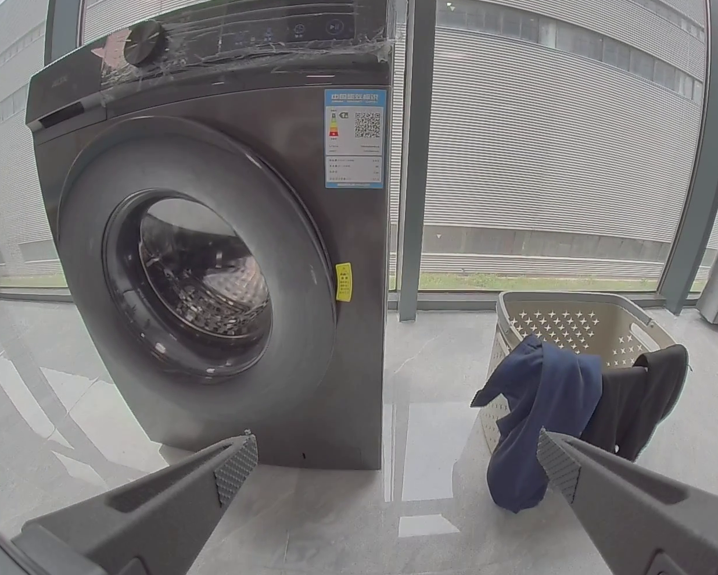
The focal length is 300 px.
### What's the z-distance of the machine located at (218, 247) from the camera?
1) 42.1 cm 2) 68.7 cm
1)

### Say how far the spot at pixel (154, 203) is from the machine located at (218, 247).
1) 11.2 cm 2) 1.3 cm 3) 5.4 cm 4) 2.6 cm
1)

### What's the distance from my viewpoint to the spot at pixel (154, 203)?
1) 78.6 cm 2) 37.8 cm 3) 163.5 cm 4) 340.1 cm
2)

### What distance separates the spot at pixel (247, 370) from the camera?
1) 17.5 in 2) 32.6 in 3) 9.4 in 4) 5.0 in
1)

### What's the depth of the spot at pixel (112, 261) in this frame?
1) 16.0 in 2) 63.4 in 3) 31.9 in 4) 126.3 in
1)

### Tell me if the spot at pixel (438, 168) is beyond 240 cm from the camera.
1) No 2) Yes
1)

